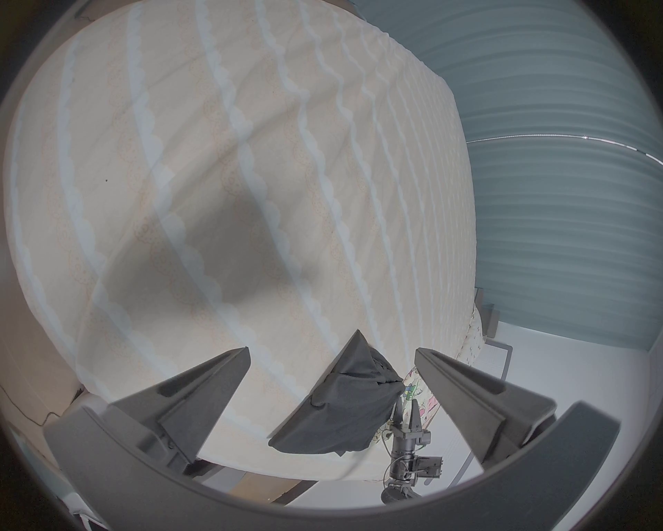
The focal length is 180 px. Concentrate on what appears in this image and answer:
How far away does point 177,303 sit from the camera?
4.50 inches

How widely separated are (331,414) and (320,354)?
0.346 feet

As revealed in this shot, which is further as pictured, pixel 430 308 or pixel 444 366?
pixel 430 308

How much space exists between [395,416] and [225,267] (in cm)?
52.7

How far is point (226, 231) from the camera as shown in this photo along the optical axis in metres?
0.135

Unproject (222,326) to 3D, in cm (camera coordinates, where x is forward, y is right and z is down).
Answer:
(14.1, -9.4, 5.4)

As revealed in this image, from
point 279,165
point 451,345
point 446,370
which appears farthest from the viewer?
point 451,345

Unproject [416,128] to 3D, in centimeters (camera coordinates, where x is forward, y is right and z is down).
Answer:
(32.5, 19.9, -31.4)

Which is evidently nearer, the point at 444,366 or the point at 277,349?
the point at 444,366

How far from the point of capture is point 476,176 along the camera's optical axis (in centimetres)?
100.3

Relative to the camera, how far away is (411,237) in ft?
1.088

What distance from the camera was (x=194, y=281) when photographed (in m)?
0.122

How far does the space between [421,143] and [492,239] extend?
1388mm

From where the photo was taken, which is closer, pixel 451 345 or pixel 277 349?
pixel 277 349

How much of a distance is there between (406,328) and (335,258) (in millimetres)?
278

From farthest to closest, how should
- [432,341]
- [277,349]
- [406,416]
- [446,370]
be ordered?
[432,341], [406,416], [277,349], [446,370]

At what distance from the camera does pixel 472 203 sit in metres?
0.831

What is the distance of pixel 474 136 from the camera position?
0.851 m

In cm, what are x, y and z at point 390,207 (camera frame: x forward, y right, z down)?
(27.5, 9.8, -9.4)

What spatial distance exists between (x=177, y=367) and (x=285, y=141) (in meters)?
0.233

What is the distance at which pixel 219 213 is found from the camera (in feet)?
0.424

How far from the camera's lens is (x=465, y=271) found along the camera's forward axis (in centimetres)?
78.6

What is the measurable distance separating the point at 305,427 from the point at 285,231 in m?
0.260
